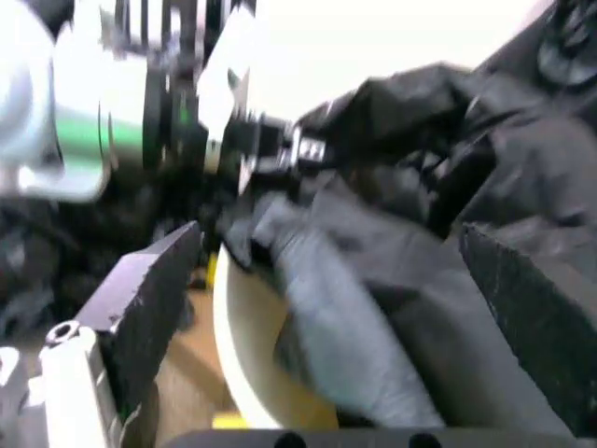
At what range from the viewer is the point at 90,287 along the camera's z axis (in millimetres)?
612

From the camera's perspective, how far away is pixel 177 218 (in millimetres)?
734
